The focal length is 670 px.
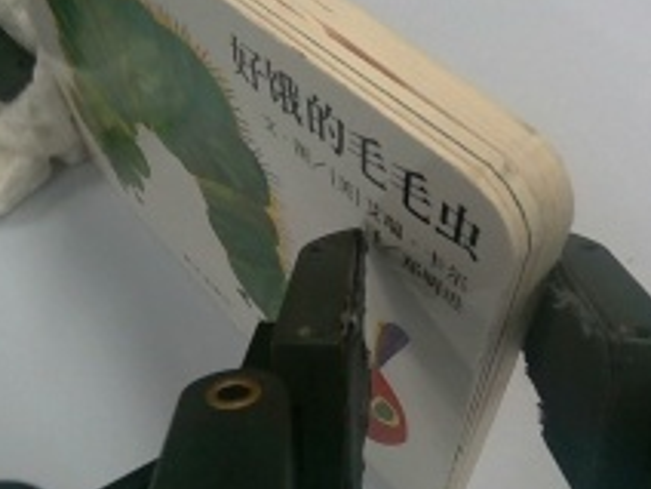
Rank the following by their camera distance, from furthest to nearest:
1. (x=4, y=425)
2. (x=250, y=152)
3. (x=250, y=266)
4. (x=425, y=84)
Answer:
(x=4, y=425) > (x=250, y=266) > (x=250, y=152) > (x=425, y=84)

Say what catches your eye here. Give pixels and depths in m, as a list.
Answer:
- book (277, 139): 0.099 m

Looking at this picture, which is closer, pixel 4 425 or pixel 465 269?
pixel 465 269

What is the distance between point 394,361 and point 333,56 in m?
0.056

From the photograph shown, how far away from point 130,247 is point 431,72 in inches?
6.84

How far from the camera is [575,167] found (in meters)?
0.248

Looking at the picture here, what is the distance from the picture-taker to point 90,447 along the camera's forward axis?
0.627ft

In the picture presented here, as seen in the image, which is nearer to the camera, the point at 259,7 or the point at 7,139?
the point at 259,7

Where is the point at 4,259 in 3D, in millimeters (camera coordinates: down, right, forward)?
(5, -106, 233)

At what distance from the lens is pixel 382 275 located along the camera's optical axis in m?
0.096

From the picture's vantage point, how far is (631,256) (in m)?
0.221

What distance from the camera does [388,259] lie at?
0.093 metres

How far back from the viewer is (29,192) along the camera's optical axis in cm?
25.0

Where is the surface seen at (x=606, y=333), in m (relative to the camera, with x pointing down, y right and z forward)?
(0.010, 0.030, 0.069)

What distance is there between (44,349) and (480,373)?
0.160 metres

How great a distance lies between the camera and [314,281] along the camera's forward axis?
83 millimetres

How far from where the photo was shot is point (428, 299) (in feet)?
0.297
